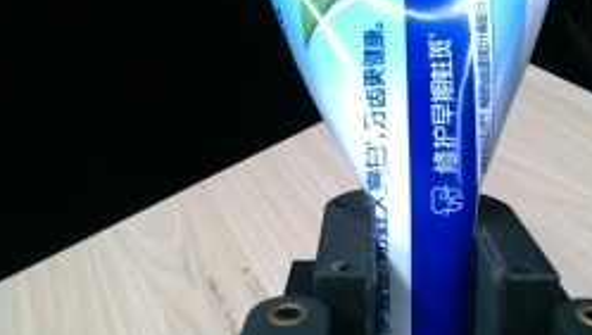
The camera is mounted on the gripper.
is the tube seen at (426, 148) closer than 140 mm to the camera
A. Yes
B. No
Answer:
A
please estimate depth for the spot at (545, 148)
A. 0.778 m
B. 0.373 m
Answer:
B
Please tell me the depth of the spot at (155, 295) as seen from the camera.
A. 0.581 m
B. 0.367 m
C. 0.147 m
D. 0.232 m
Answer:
B
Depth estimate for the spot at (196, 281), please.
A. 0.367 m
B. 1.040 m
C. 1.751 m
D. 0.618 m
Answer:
A
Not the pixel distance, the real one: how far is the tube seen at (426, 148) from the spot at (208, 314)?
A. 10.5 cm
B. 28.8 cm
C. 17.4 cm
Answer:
B
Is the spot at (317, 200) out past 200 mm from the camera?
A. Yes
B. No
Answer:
A
